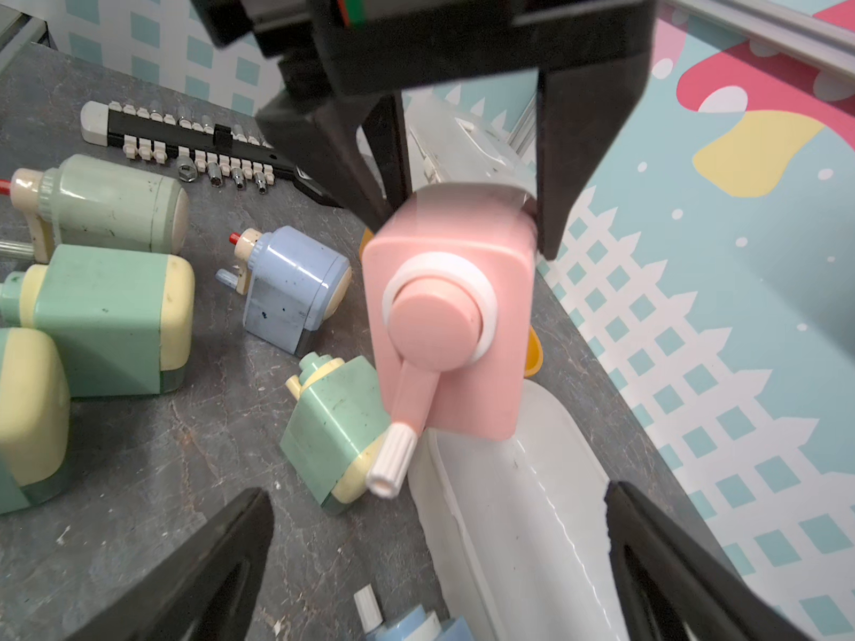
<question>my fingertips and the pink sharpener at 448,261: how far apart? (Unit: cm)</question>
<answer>6</answer>
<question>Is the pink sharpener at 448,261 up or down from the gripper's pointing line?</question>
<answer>up</answer>
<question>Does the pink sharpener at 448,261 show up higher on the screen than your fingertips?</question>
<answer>yes</answer>
